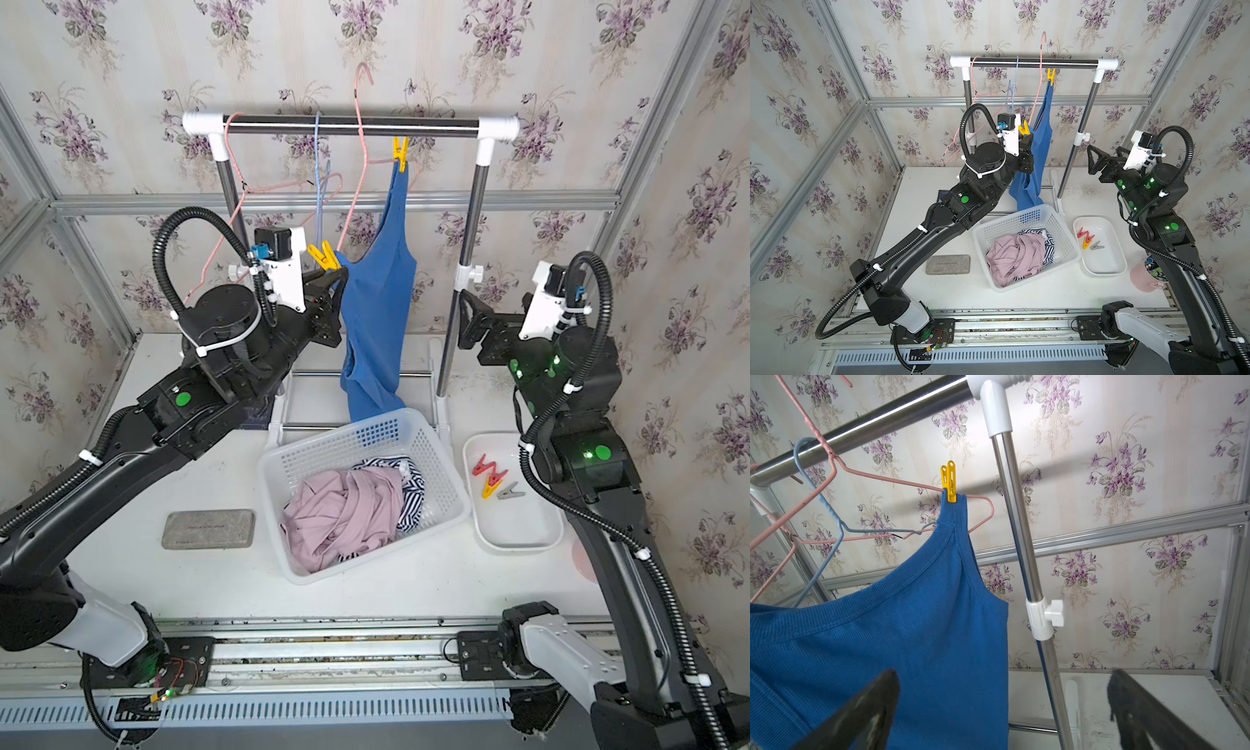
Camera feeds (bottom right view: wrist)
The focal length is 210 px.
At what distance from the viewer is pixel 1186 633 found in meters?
0.54

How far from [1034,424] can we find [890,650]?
47.1cm

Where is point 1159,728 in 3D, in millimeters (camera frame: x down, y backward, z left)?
(49, -67, -51)

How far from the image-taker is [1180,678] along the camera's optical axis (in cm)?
53.7

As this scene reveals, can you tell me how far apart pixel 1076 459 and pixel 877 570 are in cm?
66.5

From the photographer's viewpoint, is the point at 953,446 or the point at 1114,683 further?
the point at 953,446

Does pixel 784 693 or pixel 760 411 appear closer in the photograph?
pixel 784 693

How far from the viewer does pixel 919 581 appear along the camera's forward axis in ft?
0.82

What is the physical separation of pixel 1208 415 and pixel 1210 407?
0.45 inches

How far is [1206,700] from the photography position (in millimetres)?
482

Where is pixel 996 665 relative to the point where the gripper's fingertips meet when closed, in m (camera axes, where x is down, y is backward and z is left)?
(0.101, -0.236, 0.005)

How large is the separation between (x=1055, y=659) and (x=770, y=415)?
89.9 cm

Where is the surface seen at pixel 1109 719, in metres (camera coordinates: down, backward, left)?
(0.346, -0.497, -0.259)

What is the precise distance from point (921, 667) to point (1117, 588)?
498 mm

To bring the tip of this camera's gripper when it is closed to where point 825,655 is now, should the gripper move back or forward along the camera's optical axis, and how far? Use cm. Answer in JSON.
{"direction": "forward", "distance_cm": 8.9}

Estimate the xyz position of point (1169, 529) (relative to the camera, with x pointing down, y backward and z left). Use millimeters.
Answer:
(-63, -427, -347)

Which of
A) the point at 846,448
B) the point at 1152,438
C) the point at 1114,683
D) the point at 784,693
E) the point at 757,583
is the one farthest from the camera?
the point at 757,583

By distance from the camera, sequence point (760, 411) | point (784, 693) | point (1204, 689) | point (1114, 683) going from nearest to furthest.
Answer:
point (1114, 683) → point (784, 693) → point (1204, 689) → point (760, 411)

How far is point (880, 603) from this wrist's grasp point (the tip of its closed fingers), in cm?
17.7

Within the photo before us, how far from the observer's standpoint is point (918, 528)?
61.9 centimetres

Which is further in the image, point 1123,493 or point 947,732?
point 1123,493

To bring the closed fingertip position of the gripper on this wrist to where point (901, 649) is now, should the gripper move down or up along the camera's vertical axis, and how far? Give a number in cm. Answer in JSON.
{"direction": "down", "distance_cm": 3.9}

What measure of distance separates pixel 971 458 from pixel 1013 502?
361 millimetres

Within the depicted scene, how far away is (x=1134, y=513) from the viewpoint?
1.530 ft

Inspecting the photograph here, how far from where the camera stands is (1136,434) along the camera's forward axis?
1.347 ft

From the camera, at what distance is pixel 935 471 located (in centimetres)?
54.6

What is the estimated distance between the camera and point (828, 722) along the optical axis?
0.216 ft
